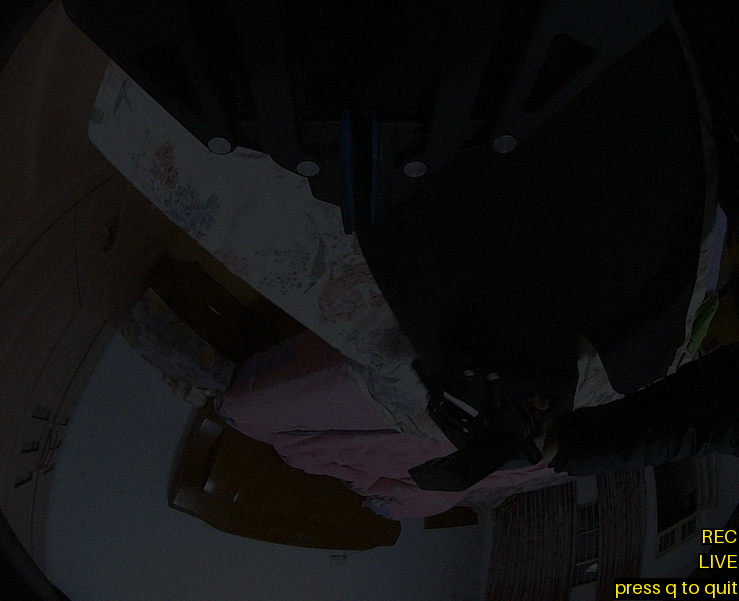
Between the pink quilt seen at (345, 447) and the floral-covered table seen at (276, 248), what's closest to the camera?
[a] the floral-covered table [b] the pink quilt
[a] the floral-covered table
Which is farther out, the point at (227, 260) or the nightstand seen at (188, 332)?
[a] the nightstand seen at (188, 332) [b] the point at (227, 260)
[a] the nightstand seen at (188, 332)
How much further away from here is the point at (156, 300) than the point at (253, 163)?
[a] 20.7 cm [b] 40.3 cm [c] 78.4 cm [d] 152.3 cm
[c] 78.4 cm
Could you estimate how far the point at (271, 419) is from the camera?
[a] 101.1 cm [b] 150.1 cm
[a] 101.1 cm
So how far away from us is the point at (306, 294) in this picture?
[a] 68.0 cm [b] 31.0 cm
[b] 31.0 cm
